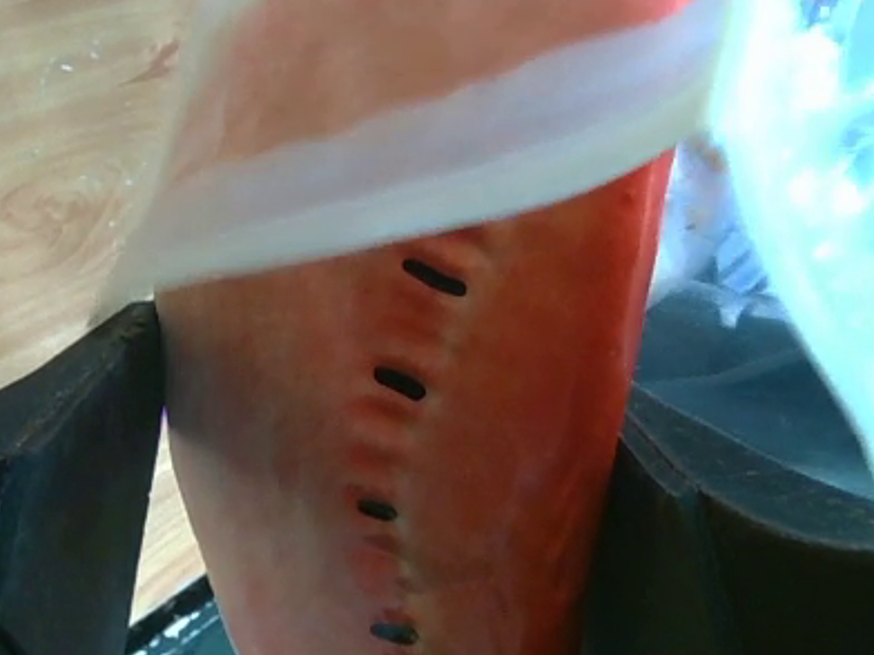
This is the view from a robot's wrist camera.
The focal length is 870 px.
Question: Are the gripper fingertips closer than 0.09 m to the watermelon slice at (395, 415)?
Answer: yes

